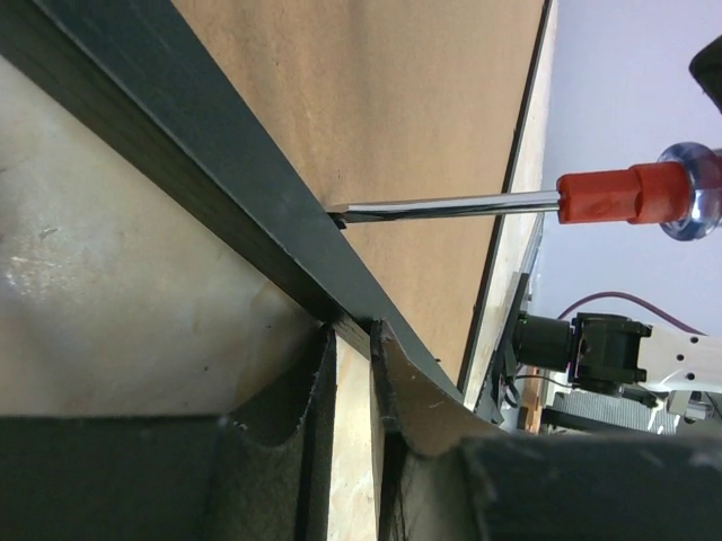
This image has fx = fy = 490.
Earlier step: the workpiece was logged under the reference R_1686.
Distance of the spot at pixel x=419, y=30 from the lens, in meters? Roughly is fine.
The distance between the camera and the spot at pixel x=419, y=30 comes out to 0.19 m.
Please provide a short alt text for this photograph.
A robot gripper is positioned at a dark bar while the tip of a red-handled screwdriver touches the bar's edge.
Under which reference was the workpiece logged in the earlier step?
R_1686
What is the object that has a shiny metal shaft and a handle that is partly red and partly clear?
It is a screwdriver.
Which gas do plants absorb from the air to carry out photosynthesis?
Carbon dioxide
How much more distant from the viewpoint is the spot at pixel x=580, y=138 than the spot at pixel x=679, y=230, in meters? Roughly is fine.
In this image, the spot at pixel x=580, y=138 is behind the spot at pixel x=679, y=230 by roughly 0.63 m.
From where this photo was taken, how far away is the screwdriver located at x=644, y=195, in meters? Roughly is fine.
The z-distance from the camera to the screwdriver located at x=644, y=195 is 0.11 m.
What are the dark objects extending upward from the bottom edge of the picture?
The gripper's fingers
